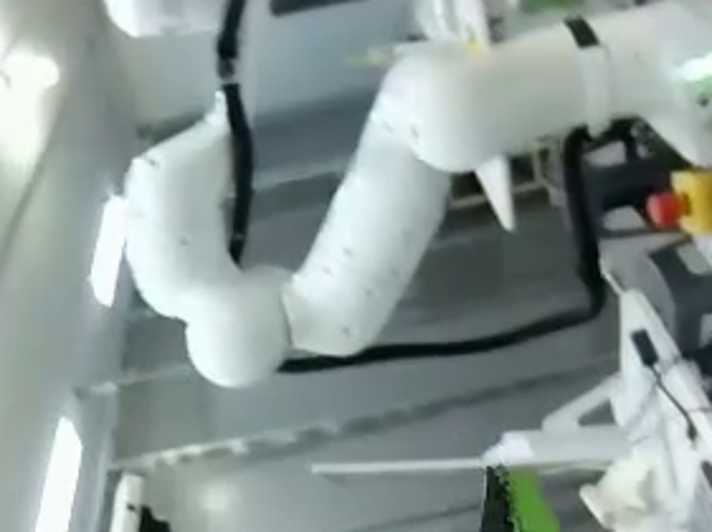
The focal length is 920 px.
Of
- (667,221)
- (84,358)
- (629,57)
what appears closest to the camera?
(629,57)

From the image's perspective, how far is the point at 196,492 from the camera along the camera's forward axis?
4.464 m

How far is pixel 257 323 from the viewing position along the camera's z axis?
1030 mm

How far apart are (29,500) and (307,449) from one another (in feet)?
4.540

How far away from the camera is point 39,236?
15.031 feet

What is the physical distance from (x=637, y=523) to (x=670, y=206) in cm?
43.7

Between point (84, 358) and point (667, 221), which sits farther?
point (84, 358)

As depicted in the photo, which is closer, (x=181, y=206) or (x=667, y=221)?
(x=181, y=206)

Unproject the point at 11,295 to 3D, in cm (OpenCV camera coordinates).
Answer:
(-162.9, 13.5, 416.2)

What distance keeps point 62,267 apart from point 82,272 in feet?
0.770

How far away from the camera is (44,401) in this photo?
13.974 feet

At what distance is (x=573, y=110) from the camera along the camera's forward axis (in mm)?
934

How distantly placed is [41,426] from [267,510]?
1155 millimetres

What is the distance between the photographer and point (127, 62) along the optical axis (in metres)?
6.310

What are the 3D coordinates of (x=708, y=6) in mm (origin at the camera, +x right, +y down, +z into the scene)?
(390, -278, 930)

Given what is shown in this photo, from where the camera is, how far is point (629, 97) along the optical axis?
94.6 cm

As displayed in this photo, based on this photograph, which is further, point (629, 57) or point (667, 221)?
point (667, 221)

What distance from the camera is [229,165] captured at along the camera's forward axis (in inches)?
39.52

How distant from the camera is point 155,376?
5064 mm

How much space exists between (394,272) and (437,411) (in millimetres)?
3543

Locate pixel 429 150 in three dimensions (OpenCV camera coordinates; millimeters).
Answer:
(76, -115, 924)

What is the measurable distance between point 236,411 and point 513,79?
4.042 m

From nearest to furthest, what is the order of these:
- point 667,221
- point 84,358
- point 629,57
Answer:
point 629,57 → point 667,221 → point 84,358
